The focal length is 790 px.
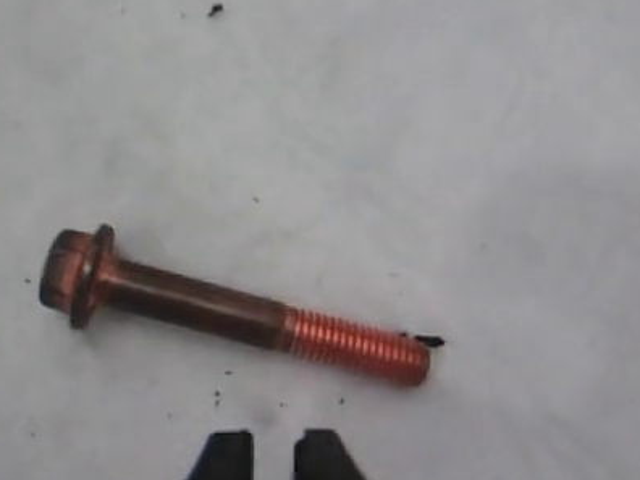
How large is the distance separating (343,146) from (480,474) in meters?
0.07

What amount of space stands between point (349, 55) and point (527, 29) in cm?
3.7

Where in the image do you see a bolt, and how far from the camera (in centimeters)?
(230, 307), 15.1 centimeters

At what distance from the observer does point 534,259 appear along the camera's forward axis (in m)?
0.16

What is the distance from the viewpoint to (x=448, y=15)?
0.541 ft

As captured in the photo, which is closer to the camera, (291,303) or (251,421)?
(251,421)

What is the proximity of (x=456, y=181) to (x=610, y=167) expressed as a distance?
31mm

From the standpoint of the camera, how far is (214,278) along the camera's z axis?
15.9 centimetres

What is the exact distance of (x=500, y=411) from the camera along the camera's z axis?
0.527ft

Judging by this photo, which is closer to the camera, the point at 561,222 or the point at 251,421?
the point at 251,421

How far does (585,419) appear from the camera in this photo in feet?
0.53

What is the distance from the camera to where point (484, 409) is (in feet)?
0.53

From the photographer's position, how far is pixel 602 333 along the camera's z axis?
163 mm

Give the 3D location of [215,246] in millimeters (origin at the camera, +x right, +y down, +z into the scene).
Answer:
(-21, 1, 159)

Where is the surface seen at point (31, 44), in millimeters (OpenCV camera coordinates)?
(-59, -40, 159)

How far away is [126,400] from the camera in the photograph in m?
0.16

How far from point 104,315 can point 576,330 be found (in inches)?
3.73
